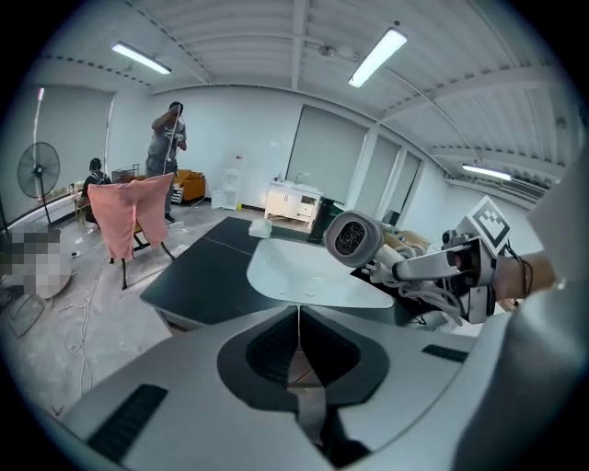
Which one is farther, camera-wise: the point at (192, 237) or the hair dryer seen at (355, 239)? point at (192, 237)
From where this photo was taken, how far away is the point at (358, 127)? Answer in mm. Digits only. 2567
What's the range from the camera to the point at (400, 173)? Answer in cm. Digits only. 304.1
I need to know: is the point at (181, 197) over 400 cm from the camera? No.
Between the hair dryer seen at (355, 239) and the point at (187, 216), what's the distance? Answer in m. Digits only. 2.708
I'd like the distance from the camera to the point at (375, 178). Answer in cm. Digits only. 307.1
